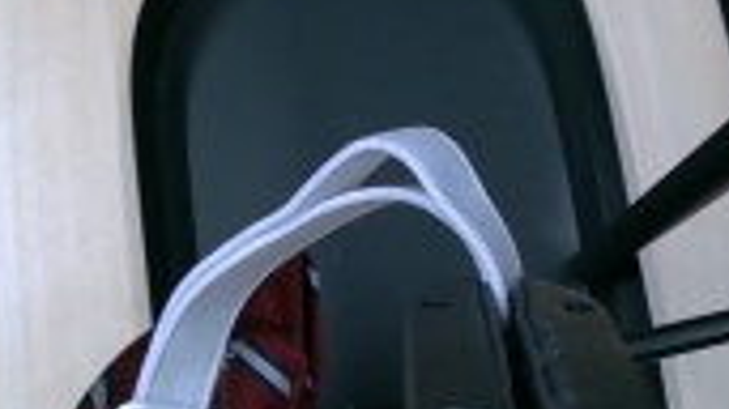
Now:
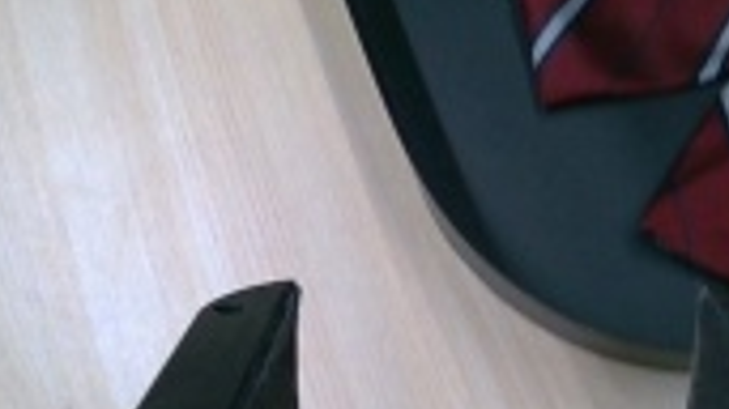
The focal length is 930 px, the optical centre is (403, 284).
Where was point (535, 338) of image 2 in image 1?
out of view
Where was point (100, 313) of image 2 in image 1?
out of view
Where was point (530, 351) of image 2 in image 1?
out of view
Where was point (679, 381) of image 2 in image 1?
out of view
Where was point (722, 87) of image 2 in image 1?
out of view
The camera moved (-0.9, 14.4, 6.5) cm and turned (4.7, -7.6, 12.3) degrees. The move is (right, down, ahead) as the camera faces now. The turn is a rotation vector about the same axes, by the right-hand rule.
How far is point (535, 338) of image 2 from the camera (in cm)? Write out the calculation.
Match in image 1: out of view, so can't triangulate
Estimated depth ~ 22.6 cm
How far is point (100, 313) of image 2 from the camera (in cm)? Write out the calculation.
Match in image 1: out of view, so can't triangulate
Estimated depth ~ 24.1 cm
